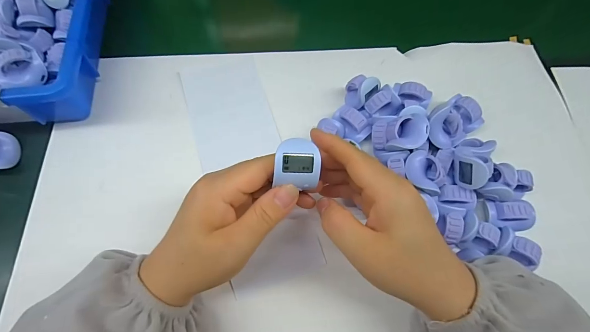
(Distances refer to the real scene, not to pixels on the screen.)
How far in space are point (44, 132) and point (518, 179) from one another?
47.4 centimetres

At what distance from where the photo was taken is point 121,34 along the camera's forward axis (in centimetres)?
120.3

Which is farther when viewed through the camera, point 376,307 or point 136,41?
point 136,41

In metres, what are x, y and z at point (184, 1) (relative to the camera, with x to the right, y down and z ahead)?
(-0.481, -0.715, 1.287)

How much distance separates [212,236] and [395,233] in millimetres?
113

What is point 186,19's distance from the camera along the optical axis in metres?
1.343

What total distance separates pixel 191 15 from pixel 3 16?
3.905ft

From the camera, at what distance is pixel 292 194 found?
198 millimetres

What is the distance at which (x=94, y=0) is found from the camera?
0.337 metres

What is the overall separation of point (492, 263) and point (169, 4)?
1.461 meters

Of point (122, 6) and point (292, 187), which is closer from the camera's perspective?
point (292, 187)

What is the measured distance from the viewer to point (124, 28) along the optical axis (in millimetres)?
1205

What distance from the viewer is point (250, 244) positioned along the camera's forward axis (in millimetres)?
187

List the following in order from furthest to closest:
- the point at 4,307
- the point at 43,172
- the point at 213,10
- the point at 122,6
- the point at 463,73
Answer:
1. the point at 213,10
2. the point at 122,6
3. the point at 463,73
4. the point at 43,172
5. the point at 4,307

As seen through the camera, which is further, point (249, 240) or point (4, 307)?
point (4, 307)

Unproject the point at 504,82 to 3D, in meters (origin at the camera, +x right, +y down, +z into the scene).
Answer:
(0.287, -0.114, 0.406)

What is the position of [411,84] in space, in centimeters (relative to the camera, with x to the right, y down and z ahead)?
(12.3, -8.6, 31.3)

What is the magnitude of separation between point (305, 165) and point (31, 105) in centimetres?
27.6

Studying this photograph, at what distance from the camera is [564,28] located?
0.823 m

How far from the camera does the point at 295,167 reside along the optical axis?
7.75 inches

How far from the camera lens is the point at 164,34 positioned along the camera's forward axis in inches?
52.04

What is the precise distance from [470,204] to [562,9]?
909 millimetres

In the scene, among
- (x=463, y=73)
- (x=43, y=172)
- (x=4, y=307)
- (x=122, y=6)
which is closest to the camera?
(x=4, y=307)
